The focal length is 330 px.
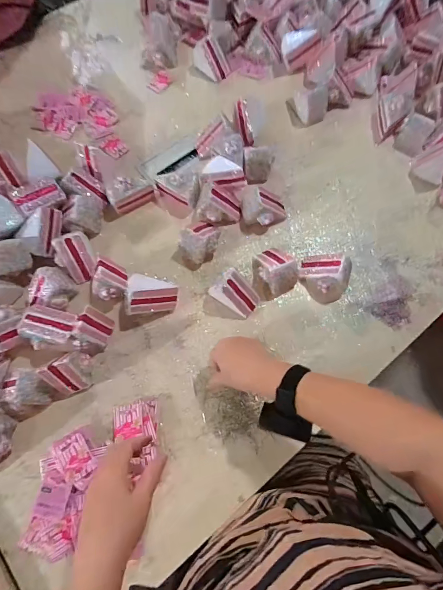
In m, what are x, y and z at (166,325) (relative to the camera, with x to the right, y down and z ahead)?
(-0.100, 0.055, 0.595)

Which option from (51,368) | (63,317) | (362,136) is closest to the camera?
(51,368)

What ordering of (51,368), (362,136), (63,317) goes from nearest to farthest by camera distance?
(51,368)
(63,317)
(362,136)

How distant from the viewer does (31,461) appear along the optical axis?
52.5cm

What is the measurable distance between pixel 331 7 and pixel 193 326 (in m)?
0.871

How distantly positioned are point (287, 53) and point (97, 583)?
97.6 cm

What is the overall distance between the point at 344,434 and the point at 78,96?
2.859 feet

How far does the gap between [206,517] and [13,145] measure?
797mm

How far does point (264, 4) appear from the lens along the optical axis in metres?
0.782

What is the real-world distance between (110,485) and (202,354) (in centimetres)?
27.8

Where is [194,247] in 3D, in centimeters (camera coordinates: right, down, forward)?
(-4.9, -8.7, 59.6)

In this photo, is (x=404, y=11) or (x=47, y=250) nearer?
(x=47, y=250)

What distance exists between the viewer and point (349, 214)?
0.665 metres

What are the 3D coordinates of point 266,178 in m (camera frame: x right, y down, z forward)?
(0.095, -0.245, 0.693)

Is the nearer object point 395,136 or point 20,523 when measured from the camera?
point 20,523

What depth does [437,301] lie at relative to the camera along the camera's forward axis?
2.029ft

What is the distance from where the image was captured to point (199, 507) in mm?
503

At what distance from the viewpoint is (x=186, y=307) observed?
0.608 metres

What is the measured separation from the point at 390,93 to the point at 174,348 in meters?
0.754

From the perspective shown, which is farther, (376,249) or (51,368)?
(376,249)

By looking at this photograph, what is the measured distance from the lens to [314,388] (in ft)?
1.275

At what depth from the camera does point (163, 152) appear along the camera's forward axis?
0.724 metres

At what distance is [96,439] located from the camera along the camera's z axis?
0.535 metres
